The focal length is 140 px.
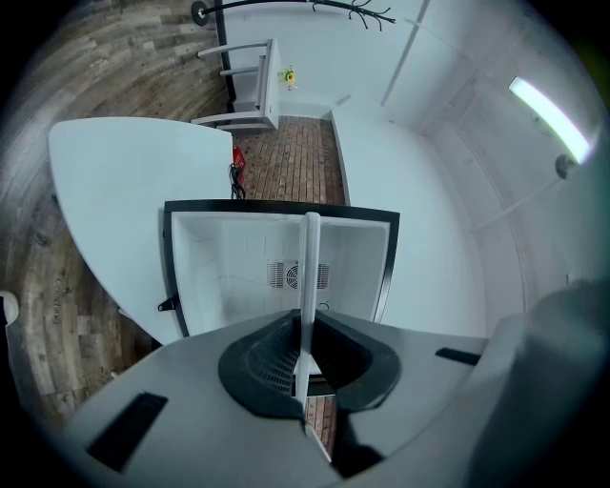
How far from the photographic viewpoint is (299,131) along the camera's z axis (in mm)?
1461

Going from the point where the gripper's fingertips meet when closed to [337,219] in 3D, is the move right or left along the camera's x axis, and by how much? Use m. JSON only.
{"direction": "right", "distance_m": 0.047}

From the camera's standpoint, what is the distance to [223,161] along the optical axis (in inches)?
17.95

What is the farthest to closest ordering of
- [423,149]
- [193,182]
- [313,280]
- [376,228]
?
1. [423,149]
2. [193,182]
3. [376,228]
4. [313,280]

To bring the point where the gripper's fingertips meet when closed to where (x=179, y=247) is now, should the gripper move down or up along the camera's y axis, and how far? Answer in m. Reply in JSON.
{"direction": "up", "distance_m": 0.043}

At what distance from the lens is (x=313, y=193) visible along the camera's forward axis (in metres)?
1.149

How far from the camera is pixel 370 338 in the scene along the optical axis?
64mm

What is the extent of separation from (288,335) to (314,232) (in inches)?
2.80

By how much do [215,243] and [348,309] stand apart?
0.422m

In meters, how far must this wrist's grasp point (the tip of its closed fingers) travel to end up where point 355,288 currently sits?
0.268

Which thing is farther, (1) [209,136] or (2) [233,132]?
(2) [233,132]

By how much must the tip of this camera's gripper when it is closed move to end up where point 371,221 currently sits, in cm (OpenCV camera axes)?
(10.9, -9.0, 12.8)

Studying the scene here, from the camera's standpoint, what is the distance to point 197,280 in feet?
0.967

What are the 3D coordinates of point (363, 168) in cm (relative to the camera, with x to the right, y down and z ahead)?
(52.5, -65.6, 114.0)

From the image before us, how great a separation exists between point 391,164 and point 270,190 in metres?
1.206

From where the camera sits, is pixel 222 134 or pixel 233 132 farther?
pixel 233 132

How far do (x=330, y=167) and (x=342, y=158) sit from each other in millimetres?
156

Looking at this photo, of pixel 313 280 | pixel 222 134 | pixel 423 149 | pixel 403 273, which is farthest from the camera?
pixel 423 149

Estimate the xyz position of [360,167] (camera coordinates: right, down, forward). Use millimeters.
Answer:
(497, -662, 1139)

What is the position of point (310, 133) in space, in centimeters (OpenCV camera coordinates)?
(6.9, -127.7, 146.0)

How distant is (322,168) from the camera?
49.83 inches

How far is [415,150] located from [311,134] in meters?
1.360

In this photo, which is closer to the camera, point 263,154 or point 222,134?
point 222,134

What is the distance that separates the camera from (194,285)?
0.924ft

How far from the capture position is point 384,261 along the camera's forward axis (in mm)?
252

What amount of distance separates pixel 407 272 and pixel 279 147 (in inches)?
62.94

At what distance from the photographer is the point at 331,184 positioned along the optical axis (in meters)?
1.208
